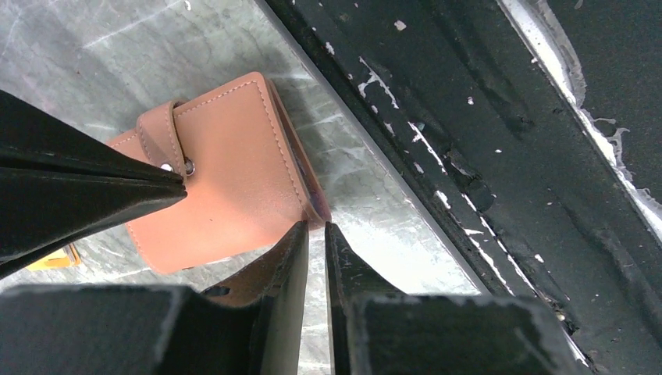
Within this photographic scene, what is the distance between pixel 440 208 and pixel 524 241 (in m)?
0.039

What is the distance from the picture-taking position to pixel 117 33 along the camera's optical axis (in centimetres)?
16.4

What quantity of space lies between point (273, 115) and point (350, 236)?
7.1 centimetres

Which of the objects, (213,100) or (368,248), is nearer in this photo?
(213,100)

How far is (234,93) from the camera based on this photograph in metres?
0.143

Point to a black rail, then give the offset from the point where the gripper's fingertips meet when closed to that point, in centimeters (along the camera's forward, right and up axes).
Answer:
[484,141], offset (-0.9, 7.0, 3.8)

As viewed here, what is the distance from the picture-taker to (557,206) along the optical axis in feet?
0.464

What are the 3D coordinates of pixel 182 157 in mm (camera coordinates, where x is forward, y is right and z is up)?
(152, -67, 15)

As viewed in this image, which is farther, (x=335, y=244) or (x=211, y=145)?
(x=211, y=145)

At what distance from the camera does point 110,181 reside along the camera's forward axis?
0.377 feet

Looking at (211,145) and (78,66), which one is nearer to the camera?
(211,145)

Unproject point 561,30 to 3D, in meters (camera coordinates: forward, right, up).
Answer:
(0.118, 0.082, 0.057)

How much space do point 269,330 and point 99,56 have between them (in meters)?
0.180

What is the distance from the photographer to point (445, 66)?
13.4cm

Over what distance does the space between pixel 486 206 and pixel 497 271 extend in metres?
0.033

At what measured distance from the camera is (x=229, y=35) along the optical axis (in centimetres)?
15.2

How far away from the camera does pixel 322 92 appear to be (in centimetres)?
15.0

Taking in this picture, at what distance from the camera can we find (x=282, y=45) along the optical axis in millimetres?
148
